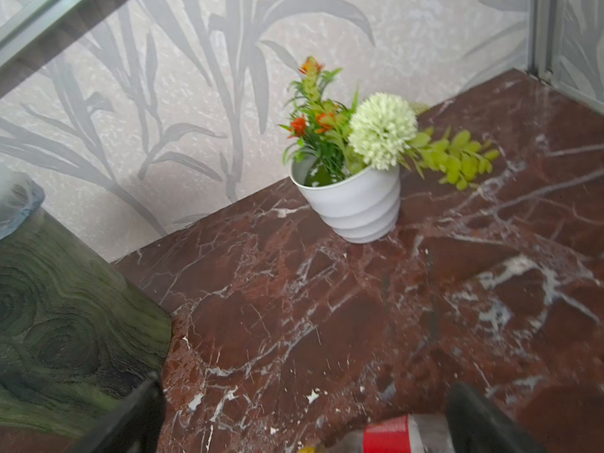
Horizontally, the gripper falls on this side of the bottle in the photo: left
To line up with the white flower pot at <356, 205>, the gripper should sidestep right.
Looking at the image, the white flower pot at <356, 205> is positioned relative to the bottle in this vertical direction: up.
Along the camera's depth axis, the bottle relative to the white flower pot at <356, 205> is closer.
